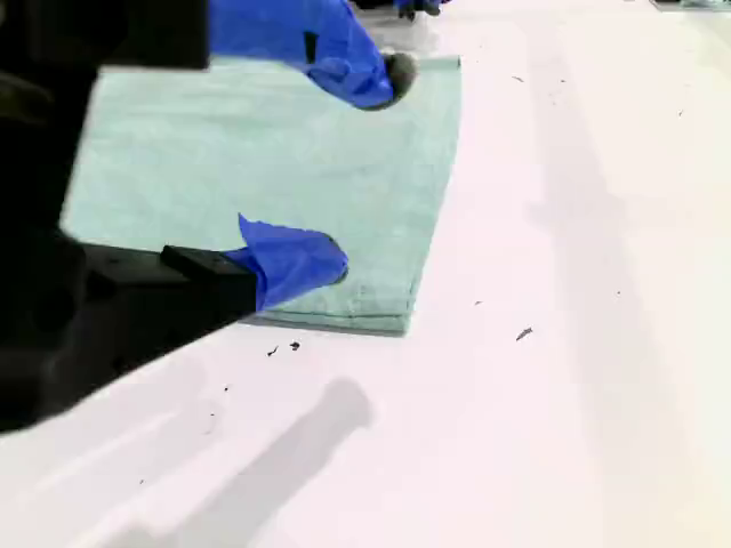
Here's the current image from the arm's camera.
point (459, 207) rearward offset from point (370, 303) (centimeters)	3.9
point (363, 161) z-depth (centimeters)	21.4
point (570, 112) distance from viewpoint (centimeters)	24.4
